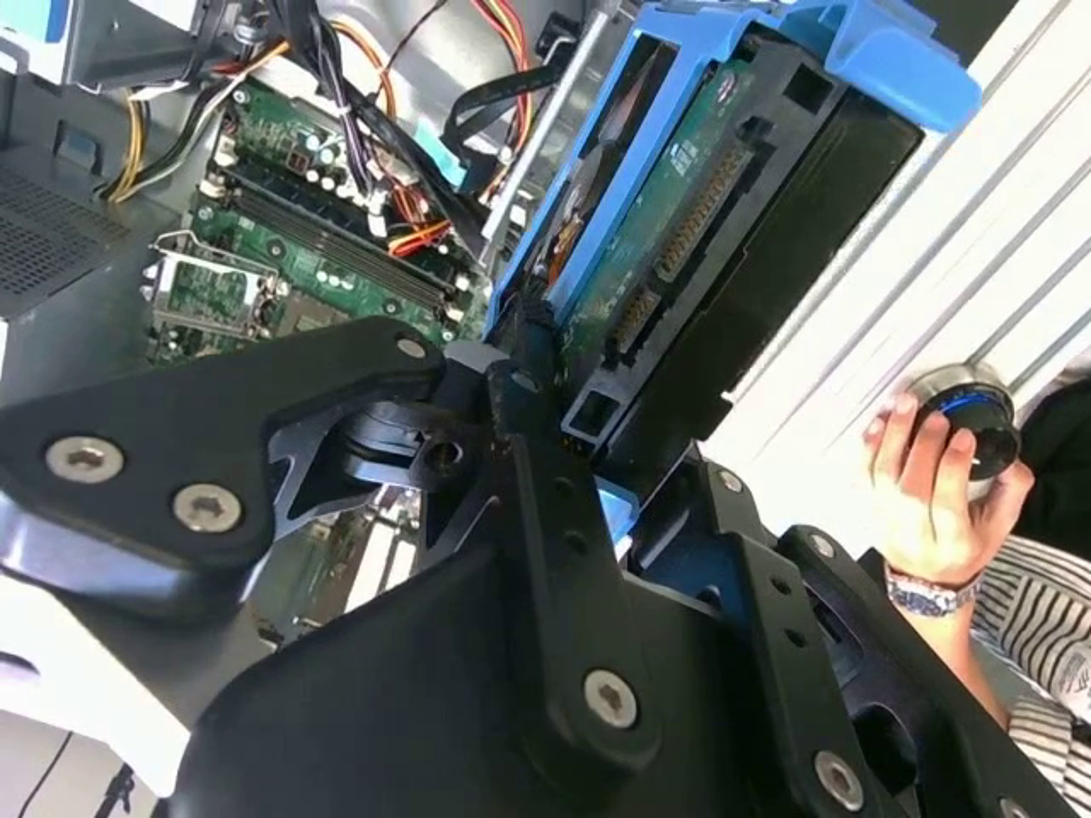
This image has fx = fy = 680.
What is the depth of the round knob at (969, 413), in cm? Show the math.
True size ≈ 7.3 cm
Edges: (931, 372), (1013, 459)
Size in the image = √((1013 - 931)² + (459 - 372)²) = 120 px
Distance from the camera = focal length × true size / size in the image = 680 × 7.3 / 120 = 41.4 cm
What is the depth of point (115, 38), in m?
0.239
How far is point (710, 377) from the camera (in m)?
0.123
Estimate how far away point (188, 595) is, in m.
0.061
